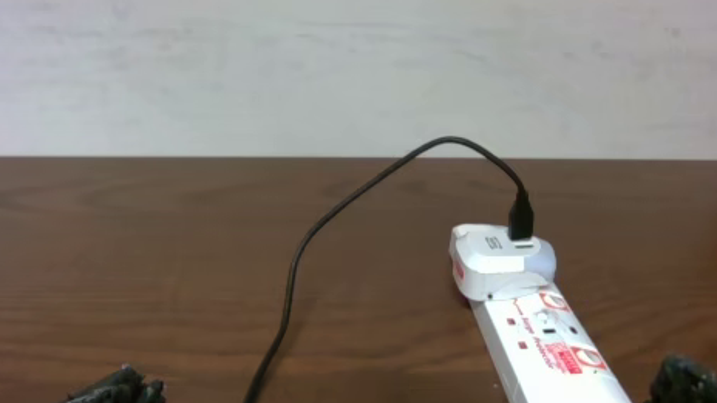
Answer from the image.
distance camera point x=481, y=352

I'd say 340 millimeters.

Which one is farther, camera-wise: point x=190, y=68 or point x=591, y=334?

It's point x=190, y=68.

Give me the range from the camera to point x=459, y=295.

I'd say 397 millimeters.

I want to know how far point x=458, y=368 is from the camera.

I'd estimate 327 millimeters.

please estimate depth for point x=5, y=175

Roughly 575 millimeters from the viewpoint.

